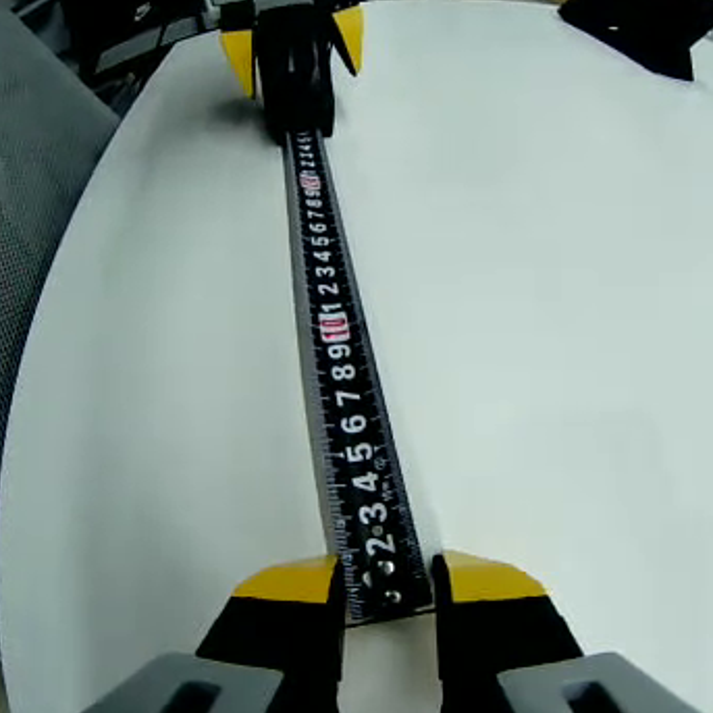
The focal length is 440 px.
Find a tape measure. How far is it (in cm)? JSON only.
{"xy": [356, 468], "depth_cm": 13.7}
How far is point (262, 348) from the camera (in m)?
0.17
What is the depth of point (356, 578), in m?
0.12
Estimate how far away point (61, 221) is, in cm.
25.9
